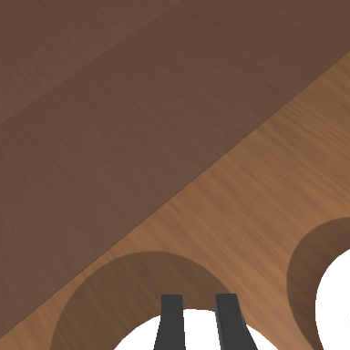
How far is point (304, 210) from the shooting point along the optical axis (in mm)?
388

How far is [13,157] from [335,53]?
4.772 ft

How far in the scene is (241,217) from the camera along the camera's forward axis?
39.3cm

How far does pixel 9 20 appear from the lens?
1806 mm

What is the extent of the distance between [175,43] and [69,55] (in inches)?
21.19

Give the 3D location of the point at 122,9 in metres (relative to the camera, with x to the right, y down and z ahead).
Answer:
(-0.282, -0.887, 1.720)

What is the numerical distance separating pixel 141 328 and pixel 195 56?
1.391m

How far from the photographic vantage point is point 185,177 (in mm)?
1226

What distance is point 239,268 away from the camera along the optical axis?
367mm

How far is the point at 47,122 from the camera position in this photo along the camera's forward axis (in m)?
1.431

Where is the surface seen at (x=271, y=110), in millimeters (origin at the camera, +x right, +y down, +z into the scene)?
(389, -258, 1314)

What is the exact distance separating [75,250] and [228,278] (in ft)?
2.954

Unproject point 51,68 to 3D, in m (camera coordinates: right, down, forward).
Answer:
(-0.616, -0.529, 1.584)

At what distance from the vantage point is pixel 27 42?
169.9 cm

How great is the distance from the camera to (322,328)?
308mm

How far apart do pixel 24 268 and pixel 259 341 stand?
42.08 inches

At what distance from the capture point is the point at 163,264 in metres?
0.378
